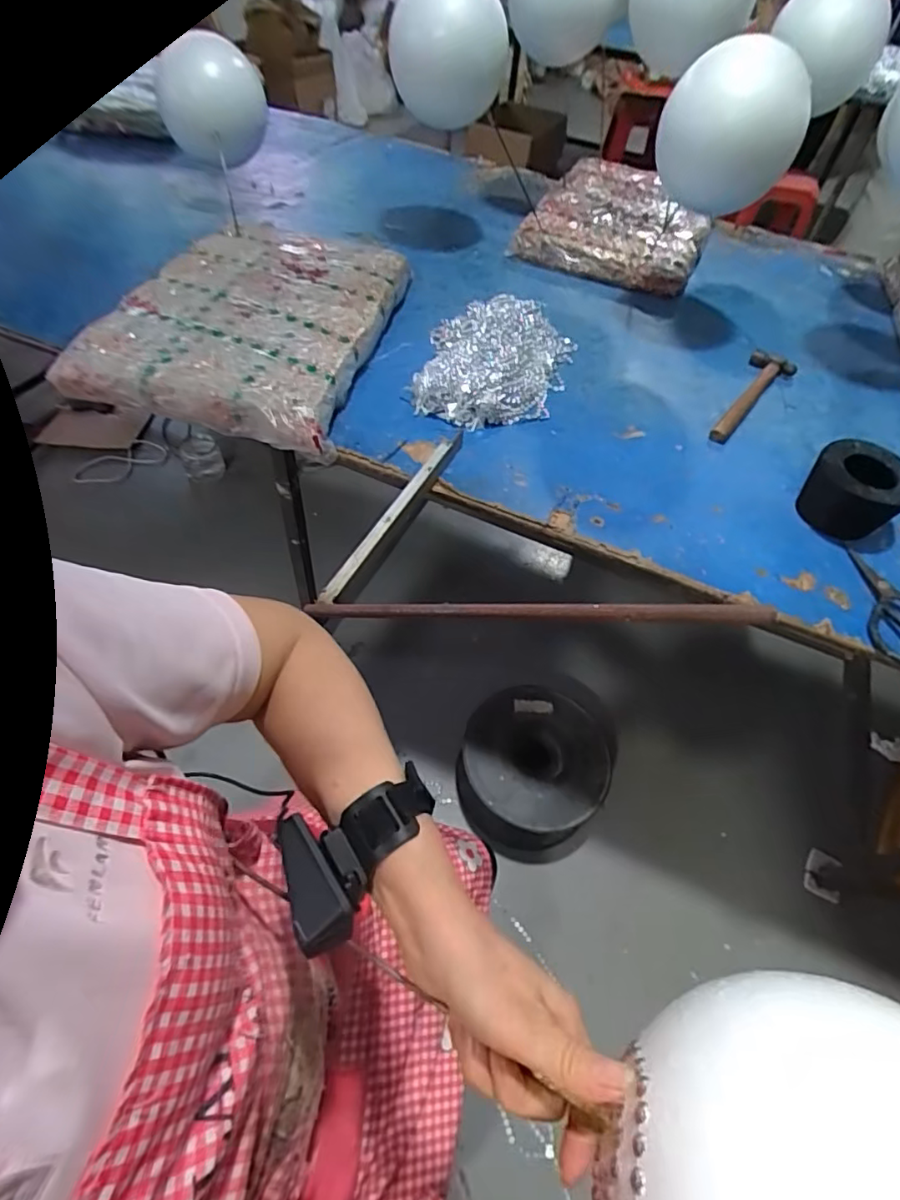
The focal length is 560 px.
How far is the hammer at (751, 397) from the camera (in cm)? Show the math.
Edges: (709, 440), (789, 361)
Actual size across the view ≈ 17.8 cm
Size in pixels = √((789 - 709)² + (440 - 361)²) = 112 px
Depth = focal length × actual size / size in pixels = 560 × 17.8 / 112 = 89.0 cm
